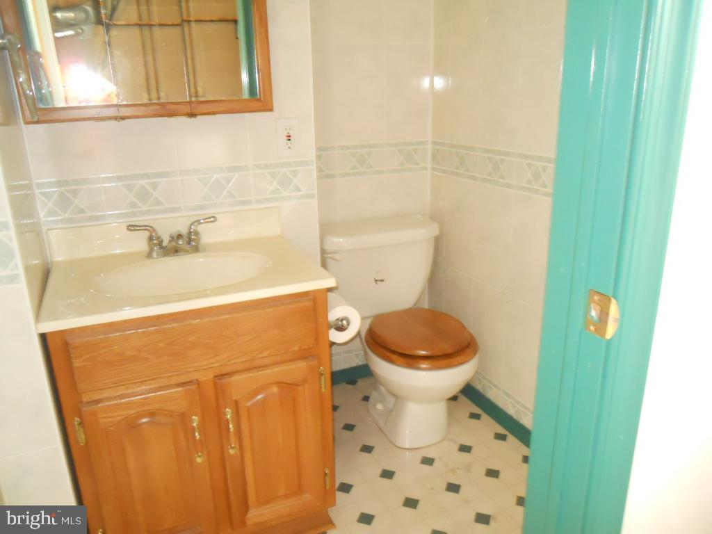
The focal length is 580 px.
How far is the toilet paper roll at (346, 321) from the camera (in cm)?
155.1
